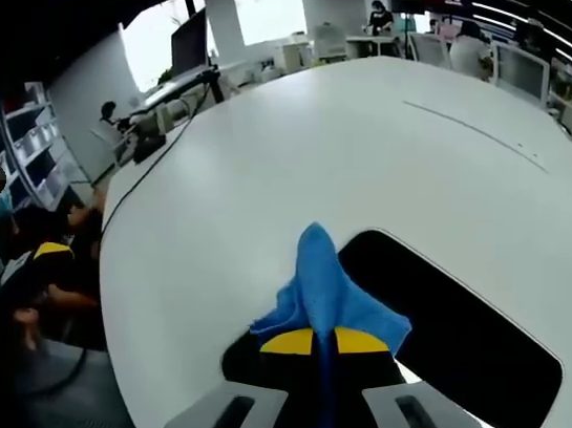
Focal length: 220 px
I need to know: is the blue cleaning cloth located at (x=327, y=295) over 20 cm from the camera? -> nope
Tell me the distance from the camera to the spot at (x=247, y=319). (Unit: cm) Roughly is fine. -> 14 cm
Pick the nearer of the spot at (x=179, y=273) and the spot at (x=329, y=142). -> the spot at (x=179, y=273)
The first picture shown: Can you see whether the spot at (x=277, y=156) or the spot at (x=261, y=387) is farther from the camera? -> the spot at (x=277, y=156)
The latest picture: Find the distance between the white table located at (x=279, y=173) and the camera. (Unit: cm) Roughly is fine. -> 25 cm
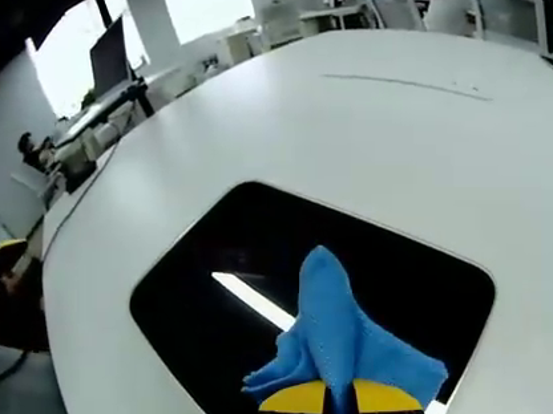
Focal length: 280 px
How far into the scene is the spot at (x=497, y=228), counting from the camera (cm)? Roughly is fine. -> 15 cm
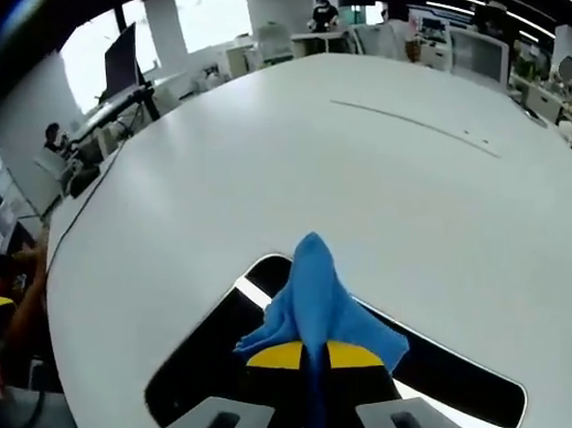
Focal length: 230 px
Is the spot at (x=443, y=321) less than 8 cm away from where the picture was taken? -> nope
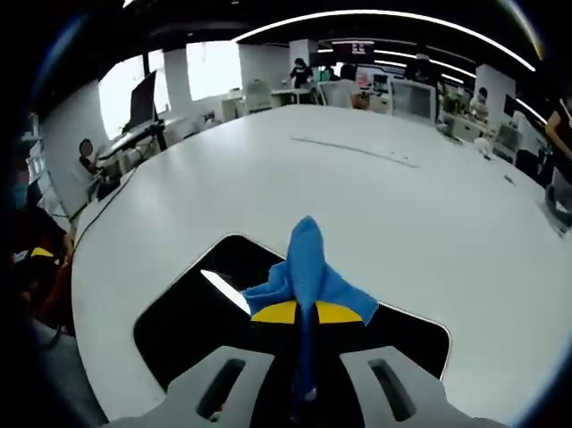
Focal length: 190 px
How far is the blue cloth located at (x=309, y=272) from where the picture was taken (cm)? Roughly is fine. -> 12 cm
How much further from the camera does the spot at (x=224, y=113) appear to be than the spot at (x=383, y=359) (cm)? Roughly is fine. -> 350 cm
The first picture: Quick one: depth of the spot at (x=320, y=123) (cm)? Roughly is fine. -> 32 cm
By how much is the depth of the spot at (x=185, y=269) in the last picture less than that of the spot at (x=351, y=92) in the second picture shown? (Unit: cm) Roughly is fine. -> 23 cm
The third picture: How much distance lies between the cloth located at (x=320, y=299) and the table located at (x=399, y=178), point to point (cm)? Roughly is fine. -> 16 cm
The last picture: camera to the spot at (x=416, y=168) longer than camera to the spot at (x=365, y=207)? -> yep
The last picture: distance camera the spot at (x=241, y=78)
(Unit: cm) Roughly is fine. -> 417 cm
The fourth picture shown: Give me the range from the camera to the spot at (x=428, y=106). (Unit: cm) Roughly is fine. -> 106 cm
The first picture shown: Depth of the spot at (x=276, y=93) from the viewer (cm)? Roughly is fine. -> 51 cm
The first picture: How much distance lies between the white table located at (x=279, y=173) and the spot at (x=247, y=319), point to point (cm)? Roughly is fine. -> 16 cm
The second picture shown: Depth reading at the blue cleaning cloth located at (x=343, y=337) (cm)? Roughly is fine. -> 10 cm
